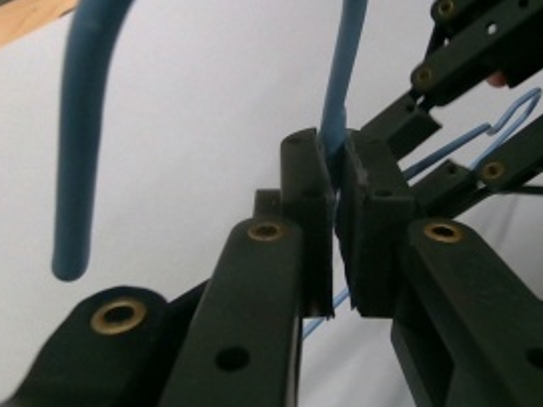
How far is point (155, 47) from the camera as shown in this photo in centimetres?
41.2

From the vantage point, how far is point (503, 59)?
14.0cm

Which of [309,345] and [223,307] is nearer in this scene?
[223,307]

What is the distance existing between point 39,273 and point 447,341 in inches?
10.88

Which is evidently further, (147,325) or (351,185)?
(351,185)

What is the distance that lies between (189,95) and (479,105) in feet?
0.83

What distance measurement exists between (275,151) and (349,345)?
158 millimetres

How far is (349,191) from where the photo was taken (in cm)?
9.8

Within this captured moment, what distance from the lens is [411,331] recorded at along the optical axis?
0.08m

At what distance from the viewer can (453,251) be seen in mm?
72

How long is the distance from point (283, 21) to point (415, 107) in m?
0.33

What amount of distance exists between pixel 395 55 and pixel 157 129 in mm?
233

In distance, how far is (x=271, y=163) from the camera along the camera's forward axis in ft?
1.09

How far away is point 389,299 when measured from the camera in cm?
8.9

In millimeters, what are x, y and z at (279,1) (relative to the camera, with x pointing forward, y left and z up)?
(459, -9, 213)

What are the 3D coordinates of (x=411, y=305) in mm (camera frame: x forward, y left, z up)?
(80, -26, -19)

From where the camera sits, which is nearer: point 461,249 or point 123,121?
point 461,249

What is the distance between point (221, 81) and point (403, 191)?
0.33 meters

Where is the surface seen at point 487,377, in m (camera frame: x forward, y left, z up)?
(0.050, -0.026, -0.021)

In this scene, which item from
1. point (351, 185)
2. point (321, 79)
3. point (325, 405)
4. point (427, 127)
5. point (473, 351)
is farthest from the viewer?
point (321, 79)

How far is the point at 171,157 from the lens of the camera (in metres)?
0.33

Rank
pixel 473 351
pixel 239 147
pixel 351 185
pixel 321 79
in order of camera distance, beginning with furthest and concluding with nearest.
pixel 321 79 → pixel 239 147 → pixel 351 185 → pixel 473 351

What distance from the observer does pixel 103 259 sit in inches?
11.18
